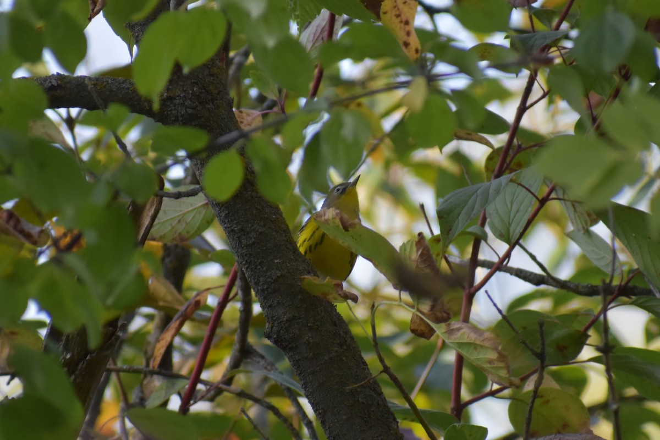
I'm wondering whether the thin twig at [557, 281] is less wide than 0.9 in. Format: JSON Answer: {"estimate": true}
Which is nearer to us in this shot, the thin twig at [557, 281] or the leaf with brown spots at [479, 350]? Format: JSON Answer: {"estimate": "leaf with brown spots"}
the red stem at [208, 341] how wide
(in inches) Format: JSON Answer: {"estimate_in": 0.3}
